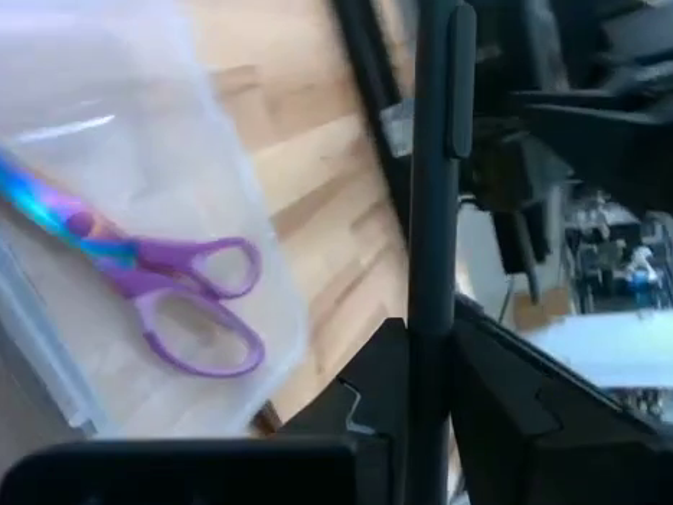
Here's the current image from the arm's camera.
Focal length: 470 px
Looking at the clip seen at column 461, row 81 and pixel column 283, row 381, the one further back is pixel column 283, row 381.
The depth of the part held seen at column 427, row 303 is 91 mm.
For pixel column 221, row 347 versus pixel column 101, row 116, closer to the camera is pixel column 101, row 116.
